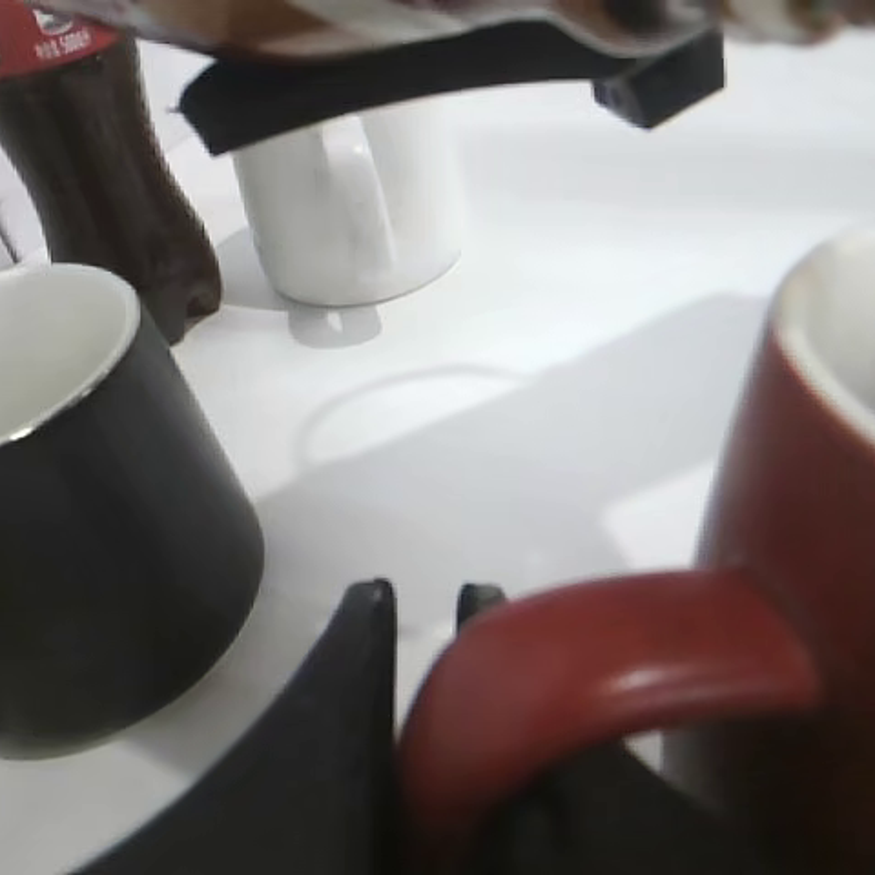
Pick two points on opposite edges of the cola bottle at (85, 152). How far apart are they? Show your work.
Real size ≈ 5.0 cm
Edges: (23, 184), (150, 120)
Size in pixels = √((150 - 23)² + (184 - 120)²) = 142 px
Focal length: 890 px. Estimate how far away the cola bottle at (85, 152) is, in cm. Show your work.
Depth = focal length · real size / size in pixels = 890 · 5.0 / 142 = 31.3 cm
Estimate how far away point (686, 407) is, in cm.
27.0
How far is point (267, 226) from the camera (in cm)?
34.9
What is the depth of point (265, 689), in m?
0.219
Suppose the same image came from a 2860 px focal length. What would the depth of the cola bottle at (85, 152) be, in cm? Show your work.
Depth = focal length · real size / size in pixels = 2860 · 5.0 / 142 = 100.7 cm
